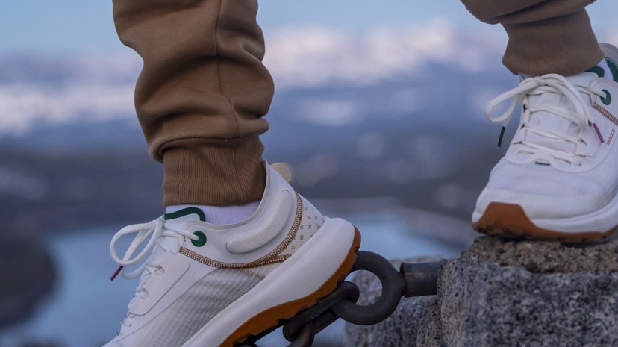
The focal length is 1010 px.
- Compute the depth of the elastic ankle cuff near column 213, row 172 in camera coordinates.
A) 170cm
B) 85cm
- B)
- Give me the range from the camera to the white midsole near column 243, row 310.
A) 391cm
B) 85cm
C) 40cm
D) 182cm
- B)
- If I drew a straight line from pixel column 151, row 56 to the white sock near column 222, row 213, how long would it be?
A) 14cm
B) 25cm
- A)
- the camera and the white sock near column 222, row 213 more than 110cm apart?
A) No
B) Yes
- A)
